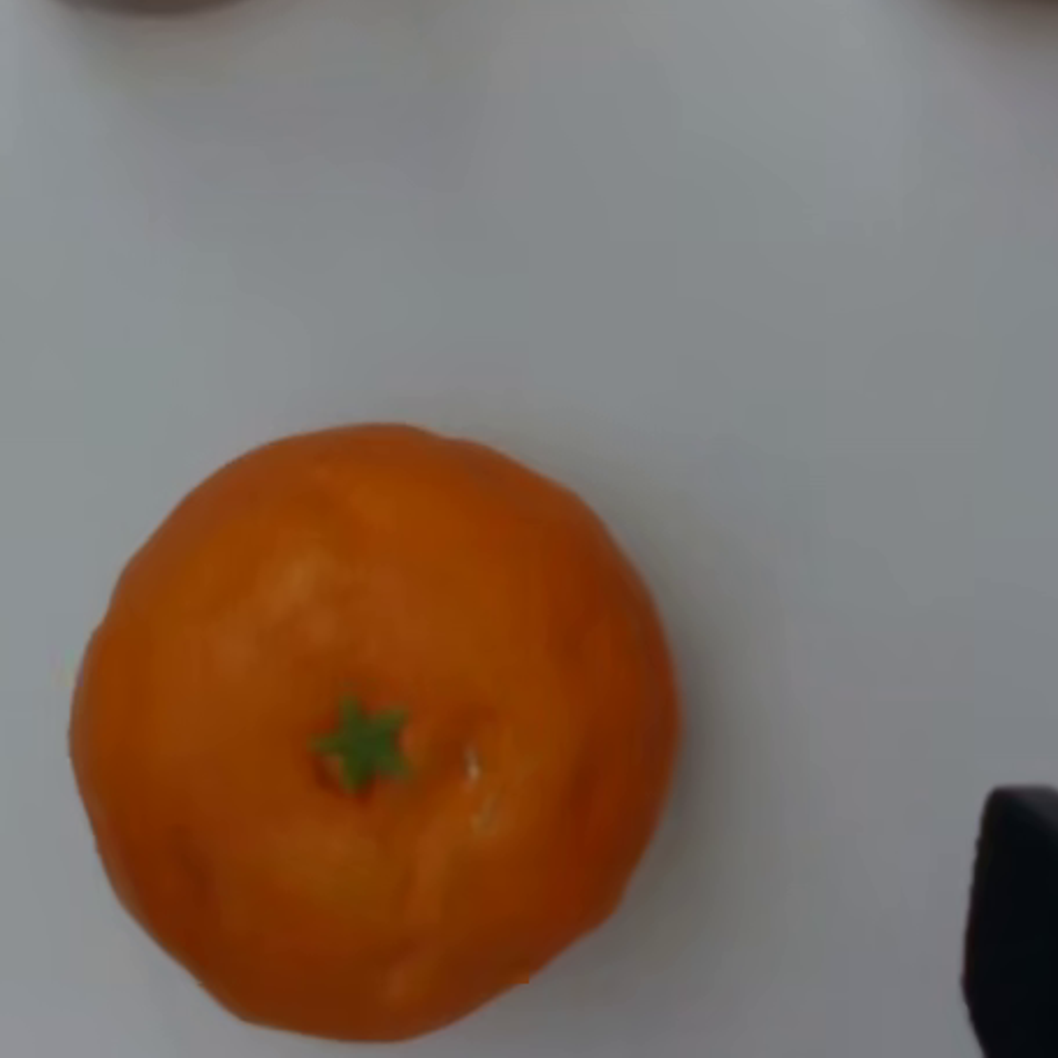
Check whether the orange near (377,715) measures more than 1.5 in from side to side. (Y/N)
Y
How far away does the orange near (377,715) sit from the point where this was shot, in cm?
14.8 cm
